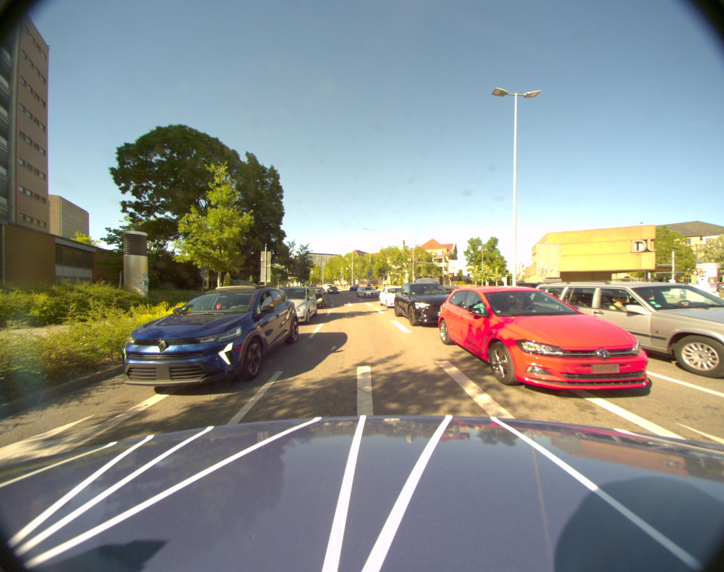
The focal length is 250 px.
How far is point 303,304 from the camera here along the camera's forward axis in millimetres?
10621

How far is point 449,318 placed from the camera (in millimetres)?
5813

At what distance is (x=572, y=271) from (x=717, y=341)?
3243cm

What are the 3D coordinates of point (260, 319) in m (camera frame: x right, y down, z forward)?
(-1.92, 0.58, 4.76)

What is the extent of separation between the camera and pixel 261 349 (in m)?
4.68

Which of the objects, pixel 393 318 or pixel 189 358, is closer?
pixel 189 358

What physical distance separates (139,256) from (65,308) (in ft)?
13.7

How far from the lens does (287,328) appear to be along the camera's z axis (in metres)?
6.26

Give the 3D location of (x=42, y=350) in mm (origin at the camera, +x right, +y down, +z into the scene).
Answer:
(-5559, 1072, 4396)

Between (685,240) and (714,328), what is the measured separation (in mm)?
119628

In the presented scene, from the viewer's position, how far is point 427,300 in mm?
9213

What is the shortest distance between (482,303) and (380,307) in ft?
45.9

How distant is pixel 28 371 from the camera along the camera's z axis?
12.7 feet

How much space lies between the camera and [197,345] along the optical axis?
11.4 feet

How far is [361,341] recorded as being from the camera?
7592 millimetres

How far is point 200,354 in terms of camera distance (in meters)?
3.49

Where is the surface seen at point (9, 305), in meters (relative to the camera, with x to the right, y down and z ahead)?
(-12.16, 0.58, 8.74)

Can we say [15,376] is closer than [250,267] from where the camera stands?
Yes

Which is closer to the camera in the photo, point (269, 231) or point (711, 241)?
point (269, 231)

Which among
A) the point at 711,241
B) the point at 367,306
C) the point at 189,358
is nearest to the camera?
the point at 189,358

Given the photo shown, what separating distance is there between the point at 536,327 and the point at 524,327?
172 mm

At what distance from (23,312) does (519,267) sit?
70.2 ft

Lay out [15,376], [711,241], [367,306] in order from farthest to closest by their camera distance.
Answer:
[711,241]
[367,306]
[15,376]
